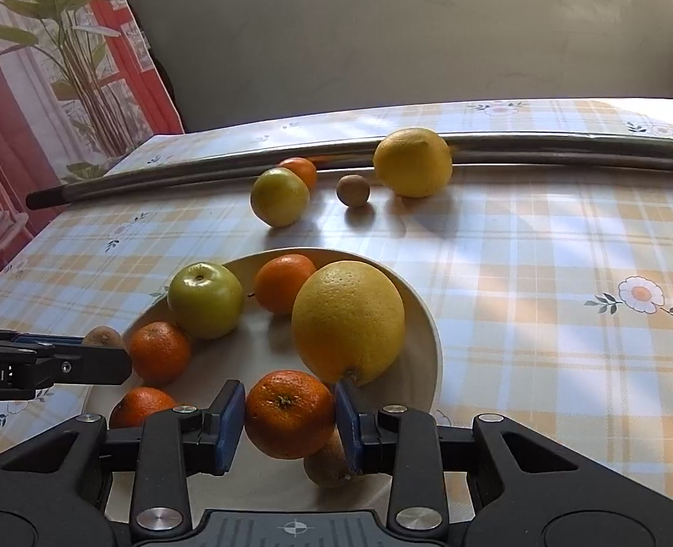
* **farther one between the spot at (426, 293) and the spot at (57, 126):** The spot at (57, 126).
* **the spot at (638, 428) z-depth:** 7.0 inches.
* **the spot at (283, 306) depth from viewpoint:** 11.5 inches.
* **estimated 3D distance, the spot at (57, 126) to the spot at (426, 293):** 41.9 inches.
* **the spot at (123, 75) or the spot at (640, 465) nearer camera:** The spot at (640, 465).
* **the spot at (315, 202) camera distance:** 16.7 inches.
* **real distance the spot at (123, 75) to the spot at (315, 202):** 38.7 inches.
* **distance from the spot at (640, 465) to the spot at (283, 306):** 9.3 inches.
